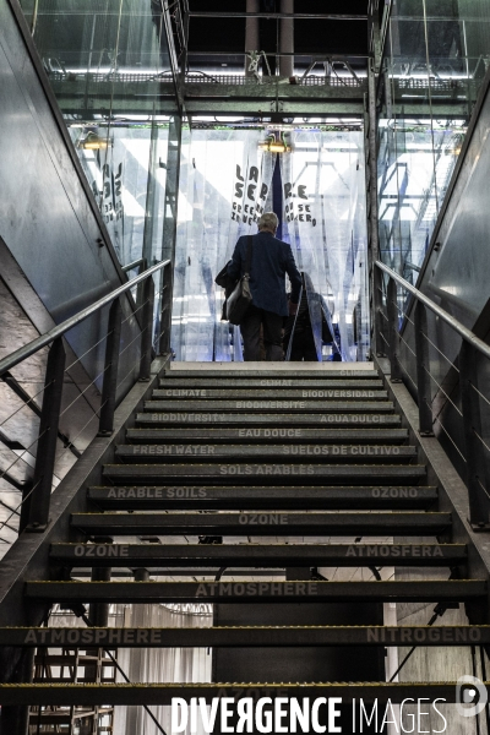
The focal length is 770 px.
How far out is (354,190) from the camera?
8.96 meters

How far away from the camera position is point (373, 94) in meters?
8.02

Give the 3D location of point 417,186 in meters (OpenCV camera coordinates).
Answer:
(1.19, -1.25, 5.37)

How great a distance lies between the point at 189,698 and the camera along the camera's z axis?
7.15 ft

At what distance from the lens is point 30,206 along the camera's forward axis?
3295 millimetres

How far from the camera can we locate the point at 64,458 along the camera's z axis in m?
6.21

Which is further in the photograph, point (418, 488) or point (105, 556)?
point (418, 488)

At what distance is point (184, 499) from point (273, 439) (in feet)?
2.91

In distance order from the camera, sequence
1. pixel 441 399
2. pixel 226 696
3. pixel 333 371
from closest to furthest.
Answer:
pixel 226 696
pixel 441 399
pixel 333 371

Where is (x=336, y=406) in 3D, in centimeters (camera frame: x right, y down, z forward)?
(56, 24, 478)

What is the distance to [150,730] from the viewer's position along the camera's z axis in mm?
12688

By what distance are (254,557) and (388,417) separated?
6.13 feet

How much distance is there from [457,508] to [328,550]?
600 millimetres

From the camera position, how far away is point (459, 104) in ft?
13.7

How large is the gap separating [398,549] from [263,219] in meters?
4.45

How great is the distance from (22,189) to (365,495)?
1981 millimetres

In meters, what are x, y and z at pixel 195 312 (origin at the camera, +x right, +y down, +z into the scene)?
(-0.55, -0.61, 8.66)

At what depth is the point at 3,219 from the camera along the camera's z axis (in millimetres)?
2936

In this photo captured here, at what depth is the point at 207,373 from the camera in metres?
5.69

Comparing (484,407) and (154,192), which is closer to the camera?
(484,407)

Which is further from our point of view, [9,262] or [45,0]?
[45,0]

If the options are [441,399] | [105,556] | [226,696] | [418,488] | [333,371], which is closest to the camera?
[226,696]

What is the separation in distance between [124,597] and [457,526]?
1.36 meters
